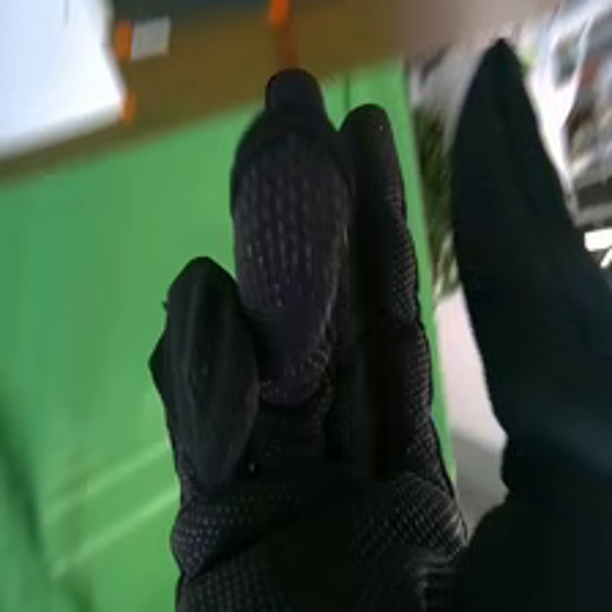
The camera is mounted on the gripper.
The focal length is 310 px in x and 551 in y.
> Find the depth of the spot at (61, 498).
Approximately 100.9 centimetres.
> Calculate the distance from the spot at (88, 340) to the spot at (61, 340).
Approximately 7.7 centimetres.
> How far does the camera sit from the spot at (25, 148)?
Approximately 25.1 centimetres.
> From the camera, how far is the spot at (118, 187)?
Approximately 97.9 centimetres.
